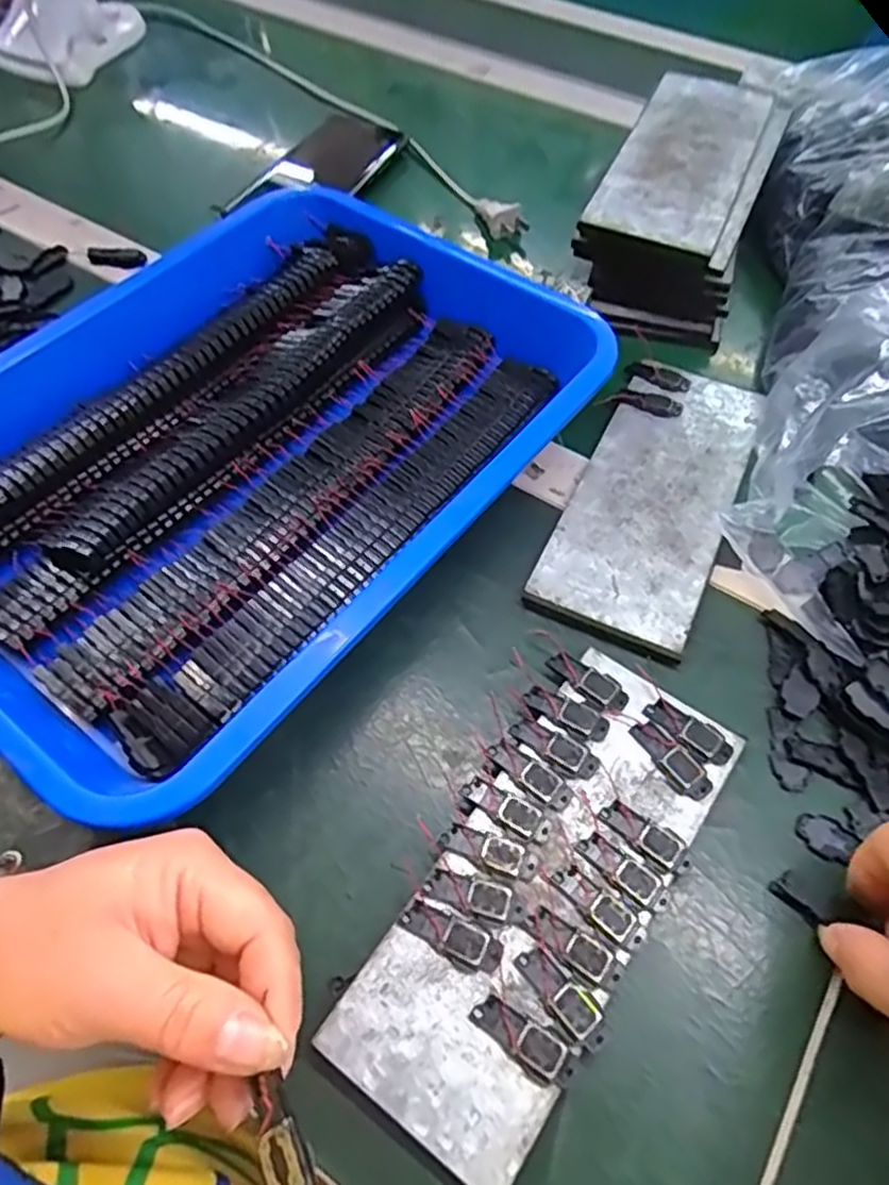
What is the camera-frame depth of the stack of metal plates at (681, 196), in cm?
48.8
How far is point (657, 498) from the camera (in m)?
0.395
